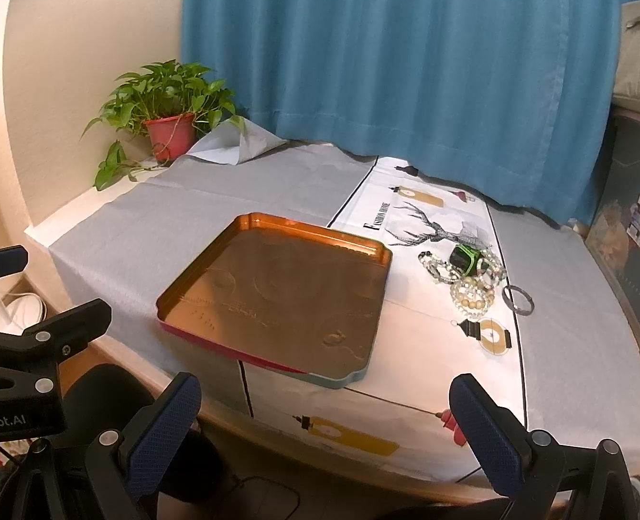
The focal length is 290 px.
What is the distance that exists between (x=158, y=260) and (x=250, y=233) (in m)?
0.155

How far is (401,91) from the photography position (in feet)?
2.239

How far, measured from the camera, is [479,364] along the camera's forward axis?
0.295 m

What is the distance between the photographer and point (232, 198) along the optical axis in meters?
0.573

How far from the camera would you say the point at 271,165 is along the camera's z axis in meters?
0.734

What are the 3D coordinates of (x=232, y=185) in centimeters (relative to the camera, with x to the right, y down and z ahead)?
(-19.4, -16.9, 62.5)

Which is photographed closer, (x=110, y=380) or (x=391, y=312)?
(x=110, y=380)

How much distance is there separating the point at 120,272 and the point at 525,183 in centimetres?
87.8

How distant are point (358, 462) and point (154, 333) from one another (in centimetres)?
33.8

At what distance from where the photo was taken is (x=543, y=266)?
1.588ft

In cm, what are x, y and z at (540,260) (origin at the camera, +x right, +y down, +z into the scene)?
(47.0, -1.0, 50.2)

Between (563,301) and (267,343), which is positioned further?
(563,301)

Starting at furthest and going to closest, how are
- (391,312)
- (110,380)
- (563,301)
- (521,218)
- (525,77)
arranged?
(521,218)
(525,77)
(563,301)
(391,312)
(110,380)

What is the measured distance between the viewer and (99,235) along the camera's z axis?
1.476 feet

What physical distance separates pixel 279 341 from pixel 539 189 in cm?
75.8

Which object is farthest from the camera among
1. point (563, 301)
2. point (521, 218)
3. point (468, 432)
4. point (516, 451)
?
point (521, 218)

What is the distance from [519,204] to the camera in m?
0.634

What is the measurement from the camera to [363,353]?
0.299 metres

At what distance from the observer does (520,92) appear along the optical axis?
0.494 metres

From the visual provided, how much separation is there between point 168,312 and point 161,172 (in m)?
0.536

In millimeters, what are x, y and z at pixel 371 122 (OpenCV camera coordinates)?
(136, -372, 725)

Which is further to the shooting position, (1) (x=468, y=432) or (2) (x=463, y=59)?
(2) (x=463, y=59)

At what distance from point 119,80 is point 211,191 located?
20.06 inches
